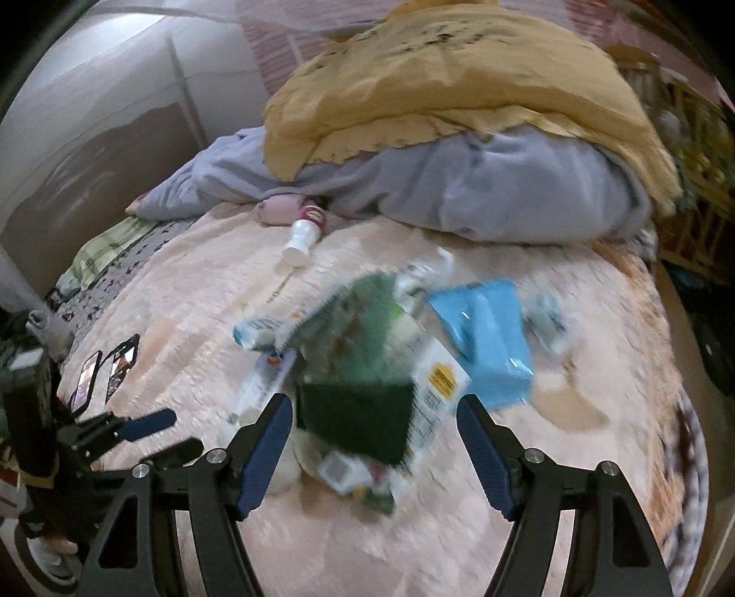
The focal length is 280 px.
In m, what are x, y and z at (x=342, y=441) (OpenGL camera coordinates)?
(-0.016, -0.070, -0.161)

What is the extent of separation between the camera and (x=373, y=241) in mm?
380

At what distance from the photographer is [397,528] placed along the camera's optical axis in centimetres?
15.6

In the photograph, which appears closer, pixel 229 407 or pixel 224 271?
pixel 229 407

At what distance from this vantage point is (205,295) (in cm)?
41.8

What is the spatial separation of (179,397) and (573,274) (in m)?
0.480

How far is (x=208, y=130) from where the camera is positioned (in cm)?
139.5

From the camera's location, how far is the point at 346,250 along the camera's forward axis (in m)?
0.375

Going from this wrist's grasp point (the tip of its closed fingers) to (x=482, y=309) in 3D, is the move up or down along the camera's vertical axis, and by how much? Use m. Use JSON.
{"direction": "up", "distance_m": 0.051}

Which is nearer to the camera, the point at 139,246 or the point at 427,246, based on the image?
the point at 427,246

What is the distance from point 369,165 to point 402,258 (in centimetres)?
14.1

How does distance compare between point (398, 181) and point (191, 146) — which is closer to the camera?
point (398, 181)

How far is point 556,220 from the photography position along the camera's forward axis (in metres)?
0.235

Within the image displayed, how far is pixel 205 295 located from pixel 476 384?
42.9cm

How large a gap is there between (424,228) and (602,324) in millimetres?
264

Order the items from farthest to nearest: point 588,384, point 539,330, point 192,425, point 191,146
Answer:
point 191,146, point 192,425, point 539,330, point 588,384

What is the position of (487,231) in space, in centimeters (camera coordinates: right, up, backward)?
(12.3, 9.8, -26.8)

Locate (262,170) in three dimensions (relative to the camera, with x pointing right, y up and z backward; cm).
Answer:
(-22.4, 32.7, -50.1)

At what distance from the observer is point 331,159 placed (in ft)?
1.292

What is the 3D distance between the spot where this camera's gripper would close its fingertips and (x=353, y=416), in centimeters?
3.2

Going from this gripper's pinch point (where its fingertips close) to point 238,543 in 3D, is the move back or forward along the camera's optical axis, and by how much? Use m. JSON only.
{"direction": "back", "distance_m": 0.084}

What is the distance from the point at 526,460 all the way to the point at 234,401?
11.13 inches

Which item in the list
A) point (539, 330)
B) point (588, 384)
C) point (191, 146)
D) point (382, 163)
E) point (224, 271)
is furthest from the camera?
point (191, 146)

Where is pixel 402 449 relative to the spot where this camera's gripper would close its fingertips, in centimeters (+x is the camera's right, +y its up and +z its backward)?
(1.7, -3.4, -2.1)

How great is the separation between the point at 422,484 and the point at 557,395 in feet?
0.421

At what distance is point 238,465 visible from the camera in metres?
0.071

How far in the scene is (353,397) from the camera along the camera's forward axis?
0.154 m
